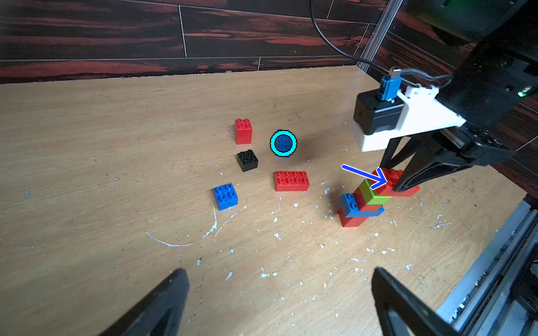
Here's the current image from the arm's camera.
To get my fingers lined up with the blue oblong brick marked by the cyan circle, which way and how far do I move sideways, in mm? right: 19 mm
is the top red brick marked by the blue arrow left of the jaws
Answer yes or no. no
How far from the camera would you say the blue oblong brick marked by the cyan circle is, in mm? 410 mm
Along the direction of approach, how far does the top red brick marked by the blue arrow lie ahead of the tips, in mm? 158 mm
